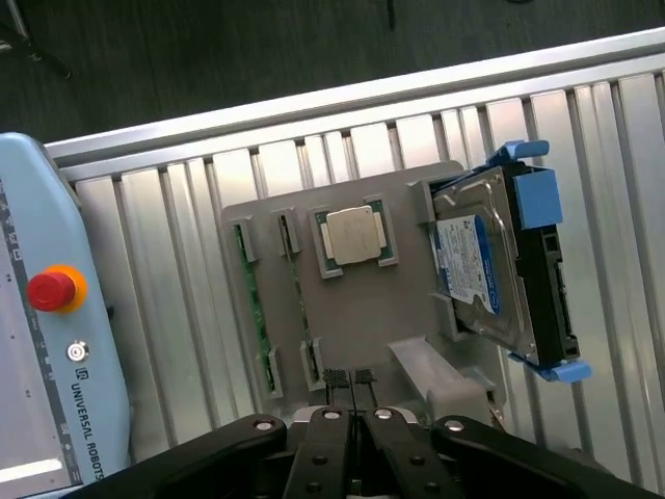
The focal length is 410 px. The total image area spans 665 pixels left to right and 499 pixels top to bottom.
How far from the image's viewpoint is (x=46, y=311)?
292mm

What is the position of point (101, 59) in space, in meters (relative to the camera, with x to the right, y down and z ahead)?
(-0.671, -0.567, 1.179)

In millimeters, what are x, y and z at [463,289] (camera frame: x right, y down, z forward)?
(91, 24, 281)

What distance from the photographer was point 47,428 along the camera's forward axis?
32.1cm

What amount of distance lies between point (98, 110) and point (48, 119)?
146mm

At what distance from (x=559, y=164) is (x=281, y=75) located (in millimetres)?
1005

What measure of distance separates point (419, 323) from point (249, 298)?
14.3 centimetres

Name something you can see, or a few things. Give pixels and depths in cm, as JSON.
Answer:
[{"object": "grey holder", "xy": [358, 313], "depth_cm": 34.6}]

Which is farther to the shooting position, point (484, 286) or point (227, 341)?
point (227, 341)

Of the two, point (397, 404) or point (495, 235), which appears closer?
point (495, 235)

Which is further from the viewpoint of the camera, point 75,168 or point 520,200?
point 75,168

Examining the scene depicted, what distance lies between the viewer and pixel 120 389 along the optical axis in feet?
1.045

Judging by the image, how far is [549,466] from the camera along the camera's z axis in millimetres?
84

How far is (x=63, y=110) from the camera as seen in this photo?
1174mm

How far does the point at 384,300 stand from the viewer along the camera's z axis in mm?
346

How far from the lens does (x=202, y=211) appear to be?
35.0cm

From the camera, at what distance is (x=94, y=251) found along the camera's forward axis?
1.135 feet

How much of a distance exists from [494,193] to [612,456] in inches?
12.28
